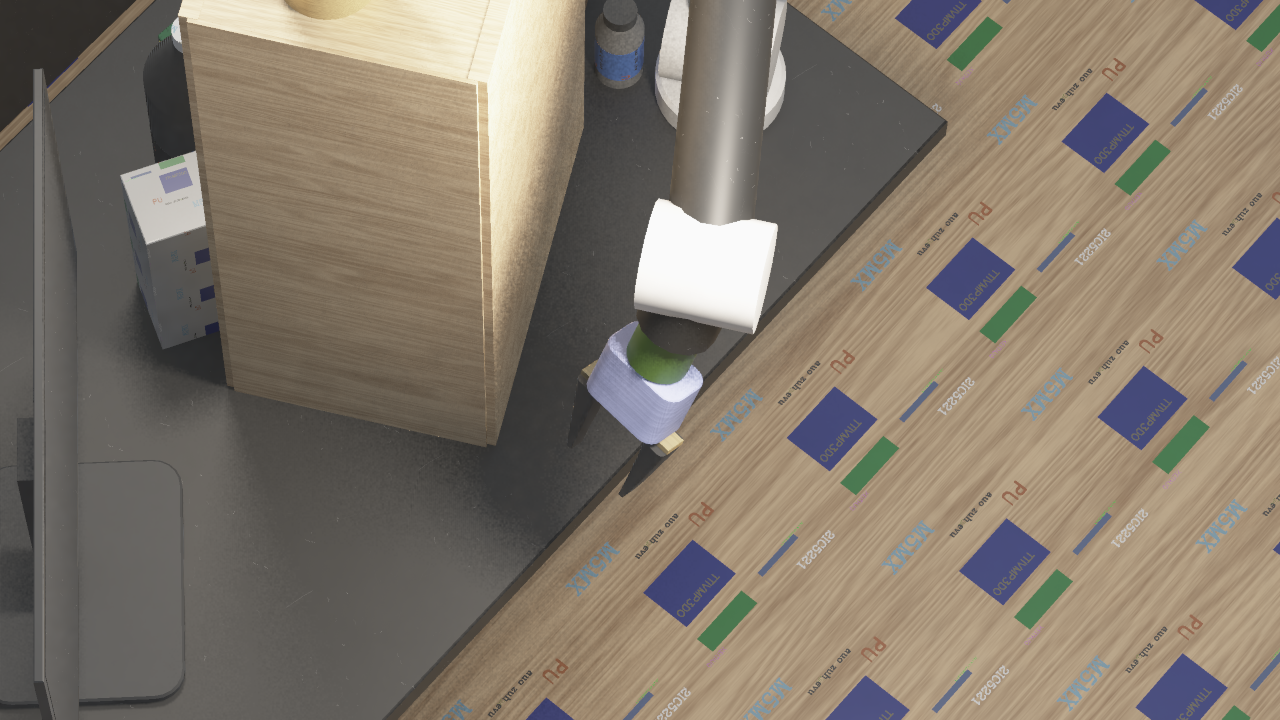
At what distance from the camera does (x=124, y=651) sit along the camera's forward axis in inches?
171.60

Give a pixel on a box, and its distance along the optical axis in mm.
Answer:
(171, 248), 4330 mm

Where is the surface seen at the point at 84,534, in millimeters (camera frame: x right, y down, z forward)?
(-472, 148, 4404)

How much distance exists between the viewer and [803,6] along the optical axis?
5340mm

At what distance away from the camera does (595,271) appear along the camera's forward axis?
4.530m

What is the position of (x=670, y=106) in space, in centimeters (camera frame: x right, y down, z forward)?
(2.7, -22.3, 456.5)

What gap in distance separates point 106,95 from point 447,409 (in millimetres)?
458

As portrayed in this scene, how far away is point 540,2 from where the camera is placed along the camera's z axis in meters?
4.080

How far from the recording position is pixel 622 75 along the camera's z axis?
4586 millimetres

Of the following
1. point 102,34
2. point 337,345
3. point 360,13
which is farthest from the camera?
point 102,34

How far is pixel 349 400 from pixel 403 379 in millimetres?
84

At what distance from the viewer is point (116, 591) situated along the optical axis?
4.382m

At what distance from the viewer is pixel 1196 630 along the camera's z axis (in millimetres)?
5048

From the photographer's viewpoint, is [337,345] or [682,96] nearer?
[682,96]

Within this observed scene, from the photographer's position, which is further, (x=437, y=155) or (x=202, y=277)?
(x=202, y=277)

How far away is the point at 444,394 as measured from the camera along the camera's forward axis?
437.8 centimetres

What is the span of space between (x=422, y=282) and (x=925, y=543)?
1.029 m
